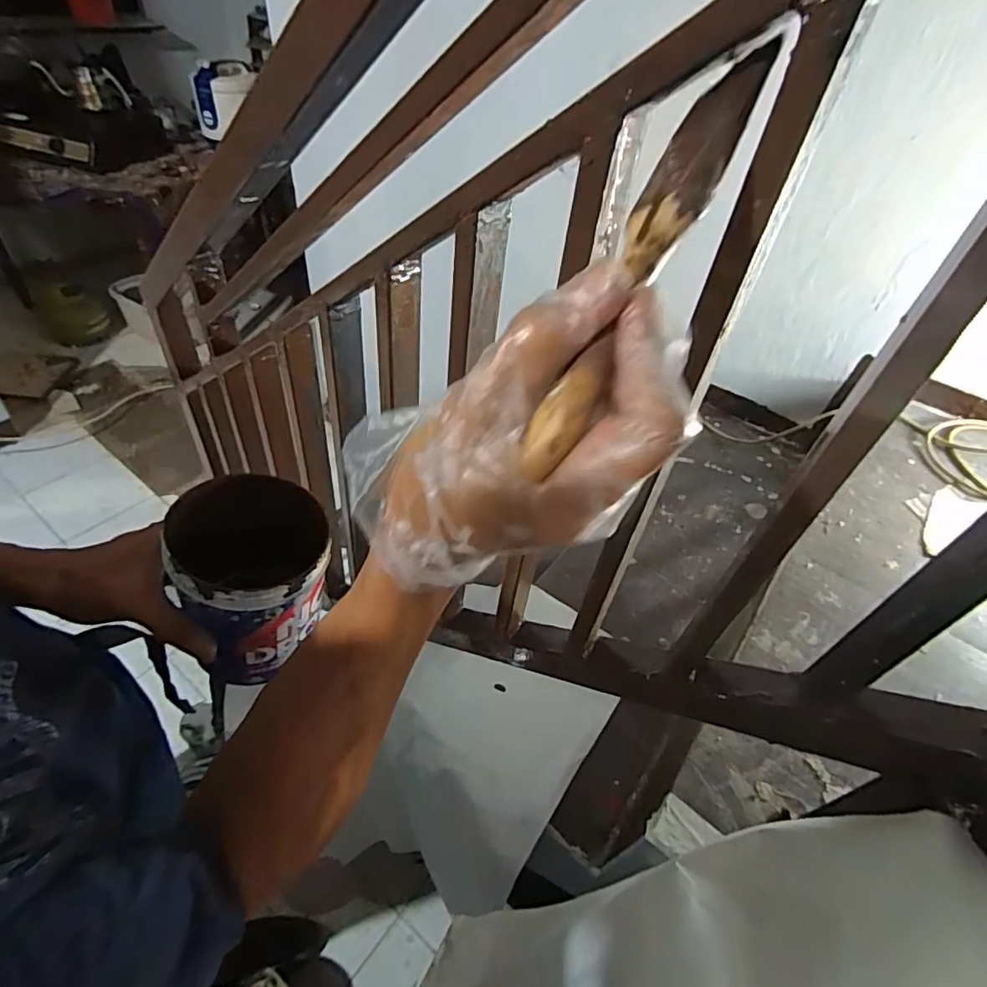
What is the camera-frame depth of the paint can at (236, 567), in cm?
41.5
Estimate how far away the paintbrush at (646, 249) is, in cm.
19.6
